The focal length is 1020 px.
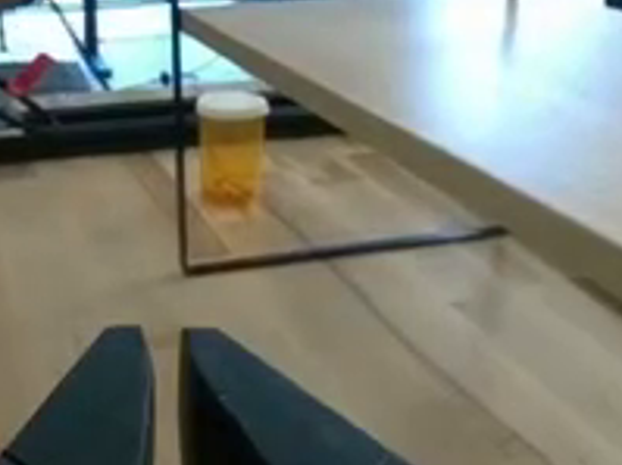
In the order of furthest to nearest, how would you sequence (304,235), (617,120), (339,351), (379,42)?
(304,235), (339,351), (379,42), (617,120)

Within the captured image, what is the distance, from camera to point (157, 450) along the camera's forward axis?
0.40 meters

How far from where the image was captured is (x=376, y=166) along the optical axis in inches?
29.26

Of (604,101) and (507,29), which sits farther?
(507,29)

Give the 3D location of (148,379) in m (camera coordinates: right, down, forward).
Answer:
(-0.015, 0.013, 0.090)

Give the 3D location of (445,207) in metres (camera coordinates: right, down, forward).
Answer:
(0.080, -0.016, 0.675)

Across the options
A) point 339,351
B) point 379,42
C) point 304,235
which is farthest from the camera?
point 304,235

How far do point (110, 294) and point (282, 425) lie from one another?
0.46 m

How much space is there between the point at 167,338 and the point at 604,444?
0.633 feet

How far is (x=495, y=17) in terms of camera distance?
0.51 m

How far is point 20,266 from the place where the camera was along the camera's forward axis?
55.5cm

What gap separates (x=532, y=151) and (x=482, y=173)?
25 mm

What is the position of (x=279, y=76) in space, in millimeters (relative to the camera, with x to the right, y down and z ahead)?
(-14, -62, 406)

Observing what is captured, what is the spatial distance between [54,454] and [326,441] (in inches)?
0.81

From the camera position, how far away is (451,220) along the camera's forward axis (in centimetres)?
65.1

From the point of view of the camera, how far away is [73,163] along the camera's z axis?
72.5 centimetres

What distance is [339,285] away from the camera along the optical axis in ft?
1.83

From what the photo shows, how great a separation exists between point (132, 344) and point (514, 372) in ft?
1.31

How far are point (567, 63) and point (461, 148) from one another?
0.426 ft

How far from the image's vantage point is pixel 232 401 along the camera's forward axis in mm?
86

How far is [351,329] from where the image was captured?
51.3cm

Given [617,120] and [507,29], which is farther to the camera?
[507,29]

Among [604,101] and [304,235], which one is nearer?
[604,101]
